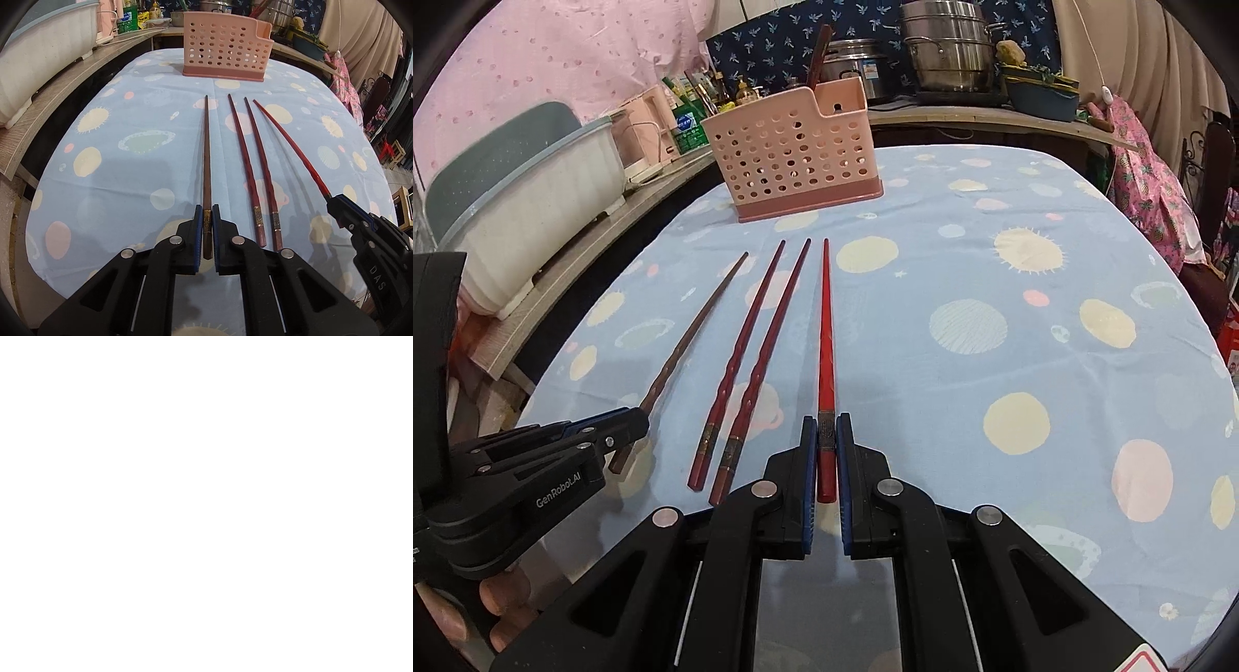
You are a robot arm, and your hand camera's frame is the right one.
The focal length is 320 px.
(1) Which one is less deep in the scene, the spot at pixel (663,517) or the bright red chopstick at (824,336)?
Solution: The spot at pixel (663,517)
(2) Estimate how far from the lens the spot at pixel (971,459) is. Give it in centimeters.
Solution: Around 13 centimeters
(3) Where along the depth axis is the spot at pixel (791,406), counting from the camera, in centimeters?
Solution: Around 17 centimeters
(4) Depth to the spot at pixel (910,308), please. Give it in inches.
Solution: Around 8 inches
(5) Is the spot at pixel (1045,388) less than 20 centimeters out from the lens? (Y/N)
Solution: Y
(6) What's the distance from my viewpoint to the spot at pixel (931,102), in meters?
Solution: Around 0.69 meters
